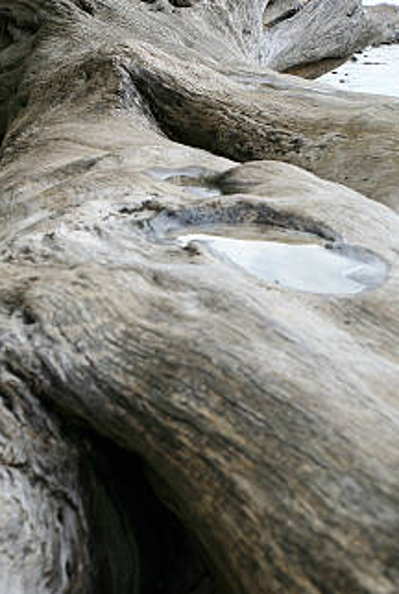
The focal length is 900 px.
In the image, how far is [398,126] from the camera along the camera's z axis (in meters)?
3.88

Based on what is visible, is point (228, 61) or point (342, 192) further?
point (228, 61)

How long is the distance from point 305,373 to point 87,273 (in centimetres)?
66

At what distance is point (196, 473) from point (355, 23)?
8072mm

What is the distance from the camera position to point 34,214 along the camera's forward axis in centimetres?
278

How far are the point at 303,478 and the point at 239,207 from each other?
1.23m

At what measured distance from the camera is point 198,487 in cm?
146

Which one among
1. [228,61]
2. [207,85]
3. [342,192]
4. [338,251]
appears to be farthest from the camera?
[228,61]

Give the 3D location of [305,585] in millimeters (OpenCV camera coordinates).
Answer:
(145, 398, 1257)

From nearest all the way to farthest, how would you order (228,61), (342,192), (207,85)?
1. (342,192)
2. (207,85)
3. (228,61)

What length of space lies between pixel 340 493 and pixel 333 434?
123 mm

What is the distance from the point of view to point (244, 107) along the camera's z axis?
4253 millimetres

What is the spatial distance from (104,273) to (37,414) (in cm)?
41

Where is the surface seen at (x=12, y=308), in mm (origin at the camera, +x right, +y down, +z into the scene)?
(-412, 26, 1965)

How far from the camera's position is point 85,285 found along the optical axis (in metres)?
1.98

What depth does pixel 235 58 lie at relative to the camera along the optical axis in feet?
19.6

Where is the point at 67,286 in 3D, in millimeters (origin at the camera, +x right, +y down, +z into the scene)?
(-292, -22, 1984)

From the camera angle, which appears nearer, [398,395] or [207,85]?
[398,395]

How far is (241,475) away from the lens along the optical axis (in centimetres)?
142

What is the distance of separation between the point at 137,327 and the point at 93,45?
150 inches

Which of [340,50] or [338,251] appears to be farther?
[340,50]

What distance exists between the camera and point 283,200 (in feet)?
8.37

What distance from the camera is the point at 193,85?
4368 millimetres
